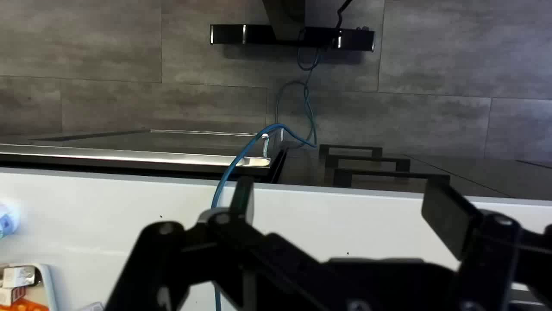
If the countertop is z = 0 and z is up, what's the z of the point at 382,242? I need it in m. 0.000
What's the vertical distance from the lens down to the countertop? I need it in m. 0.484
